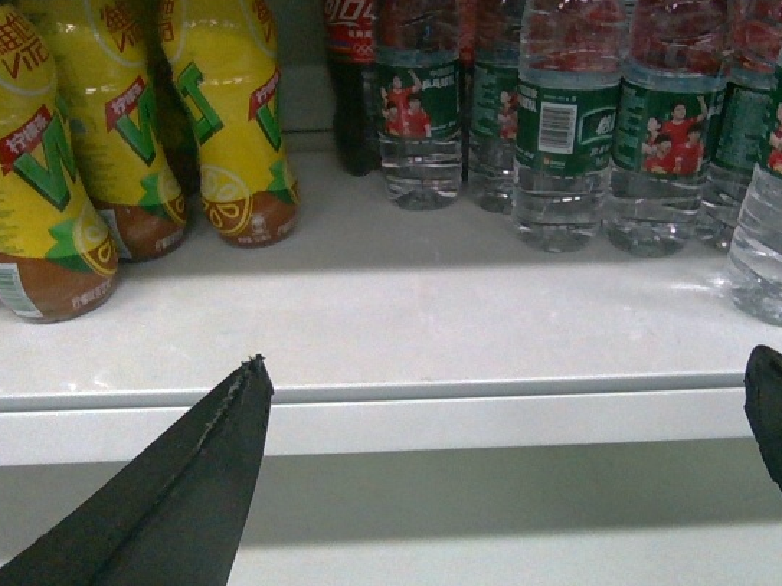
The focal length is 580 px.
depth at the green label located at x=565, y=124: 14 in
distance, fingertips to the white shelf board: 9 in
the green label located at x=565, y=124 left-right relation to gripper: right
